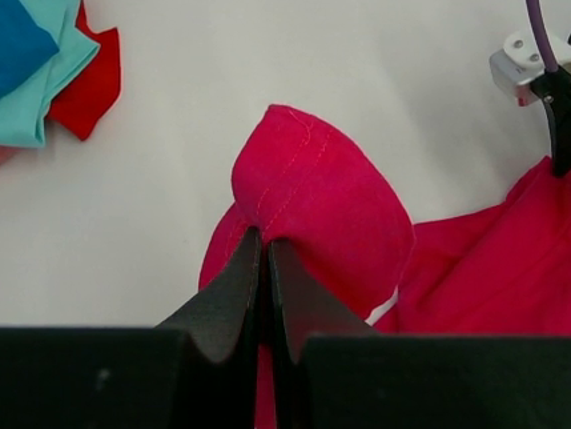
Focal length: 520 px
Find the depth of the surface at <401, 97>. ~21.9 inches
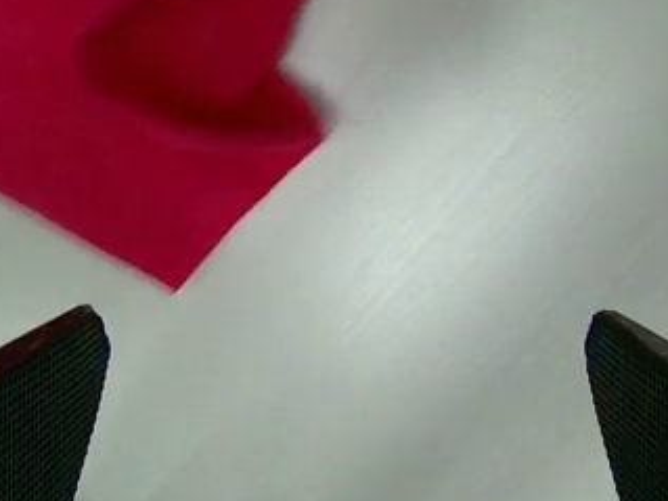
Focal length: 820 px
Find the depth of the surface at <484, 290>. ~13.3 inches
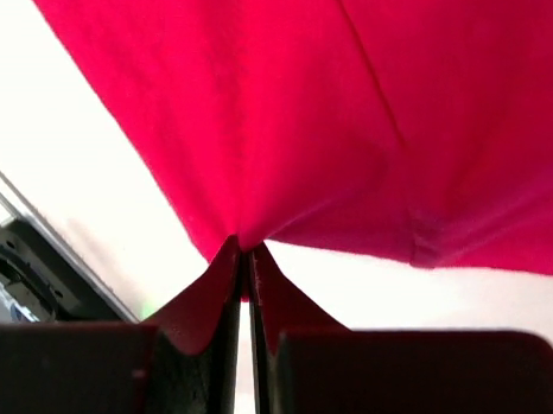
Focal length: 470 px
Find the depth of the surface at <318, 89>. ~5.4 inches
